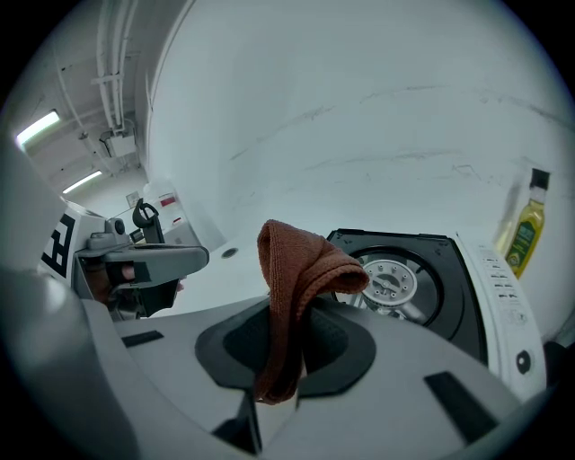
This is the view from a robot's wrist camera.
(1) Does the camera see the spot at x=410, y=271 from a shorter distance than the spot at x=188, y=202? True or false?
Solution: True.
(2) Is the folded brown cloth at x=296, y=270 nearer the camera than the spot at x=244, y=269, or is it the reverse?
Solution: The folded brown cloth at x=296, y=270.
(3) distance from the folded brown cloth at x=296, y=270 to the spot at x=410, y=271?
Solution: 14.6 cm.
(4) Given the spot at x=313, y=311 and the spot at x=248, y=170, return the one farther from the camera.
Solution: The spot at x=248, y=170.
